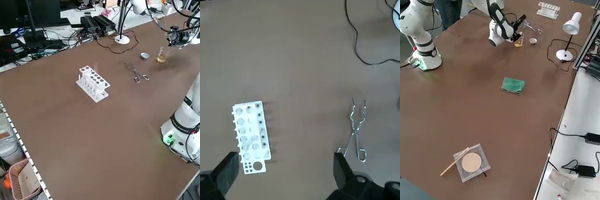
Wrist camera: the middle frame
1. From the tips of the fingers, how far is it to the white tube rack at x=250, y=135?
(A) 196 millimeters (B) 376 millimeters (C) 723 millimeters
(B)
